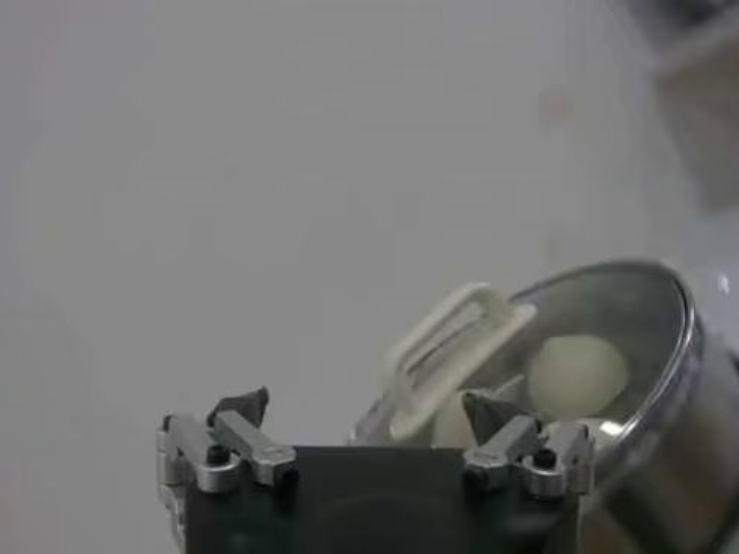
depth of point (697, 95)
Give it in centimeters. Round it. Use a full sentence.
The estimated depth of point (697, 95) from the camera is 87 cm.
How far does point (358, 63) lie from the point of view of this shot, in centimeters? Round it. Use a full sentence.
The depth of point (358, 63) is 73 cm.
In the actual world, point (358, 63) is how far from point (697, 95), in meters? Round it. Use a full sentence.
The segment joining point (358, 63) and point (697, 95) has a length of 0.60 m.
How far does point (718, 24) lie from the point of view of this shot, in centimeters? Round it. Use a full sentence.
In camera coordinates, point (718, 24) has a depth of 88 cm.
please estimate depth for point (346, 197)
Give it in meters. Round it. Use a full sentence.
The depth of point (346, 197) is 0.72 m.
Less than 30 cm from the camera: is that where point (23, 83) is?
nope
